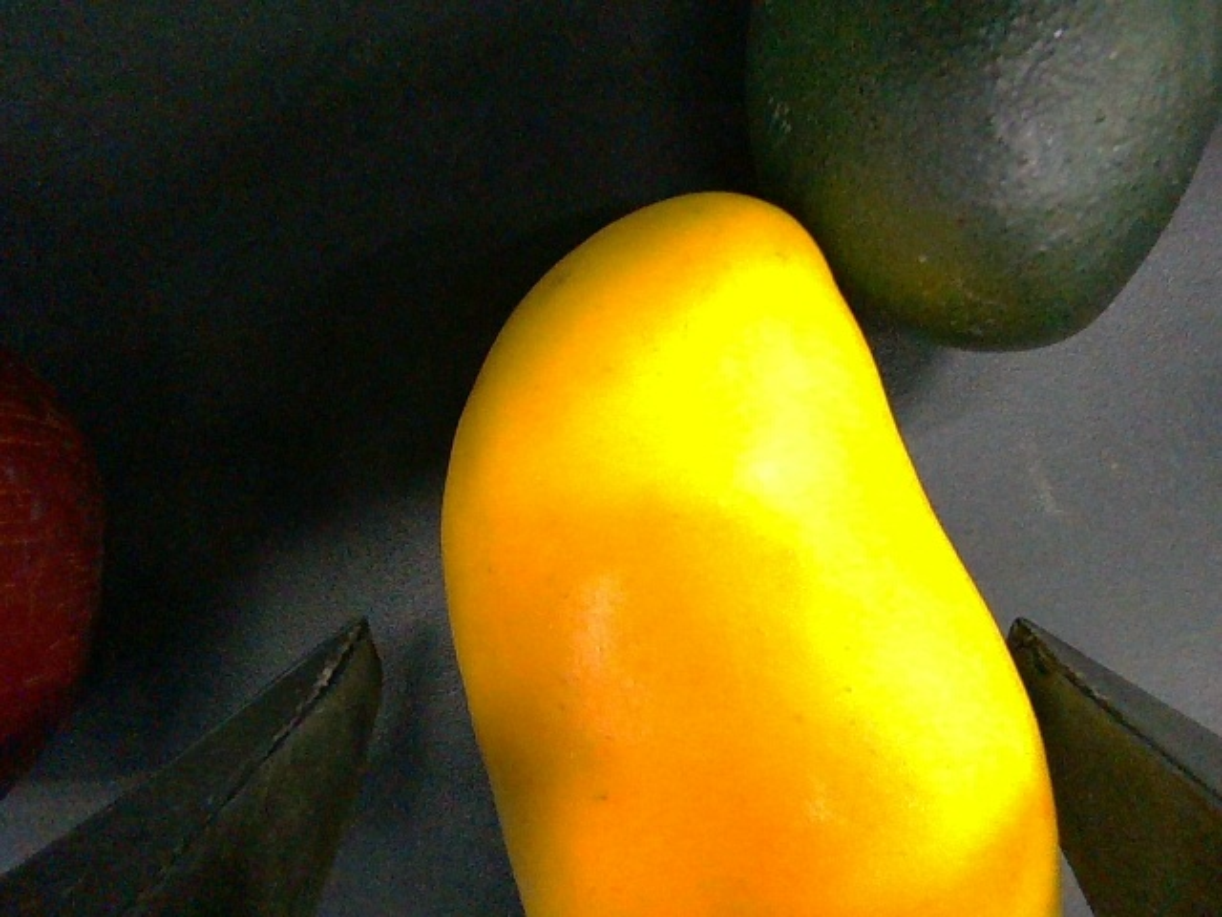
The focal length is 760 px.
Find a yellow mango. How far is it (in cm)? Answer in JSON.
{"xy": [726, 612], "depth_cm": 7.2}
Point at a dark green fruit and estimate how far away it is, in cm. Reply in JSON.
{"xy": [974, 155], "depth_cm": 8.2}
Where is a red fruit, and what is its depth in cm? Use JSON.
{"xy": [39, 554], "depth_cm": 8.6}
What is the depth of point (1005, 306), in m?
0.088
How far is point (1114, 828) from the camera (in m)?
0.081
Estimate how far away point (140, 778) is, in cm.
12.1
